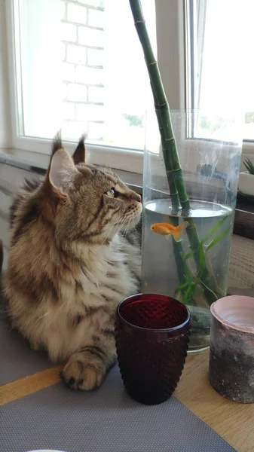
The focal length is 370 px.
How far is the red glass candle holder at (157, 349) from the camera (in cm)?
60.7
